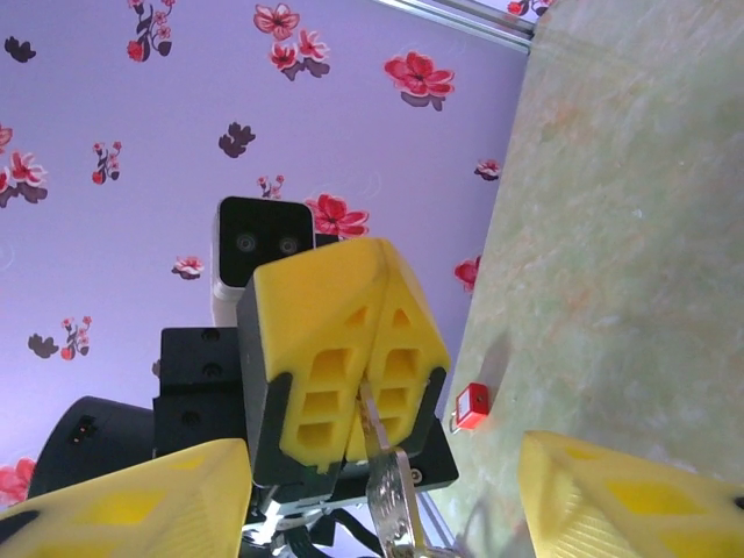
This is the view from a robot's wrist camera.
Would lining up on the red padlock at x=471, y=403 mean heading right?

yes

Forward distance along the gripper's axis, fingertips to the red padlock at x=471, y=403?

33.9 centimetres

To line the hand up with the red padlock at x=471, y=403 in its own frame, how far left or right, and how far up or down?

right 10.7 centimetres; down 27.1 centimetres

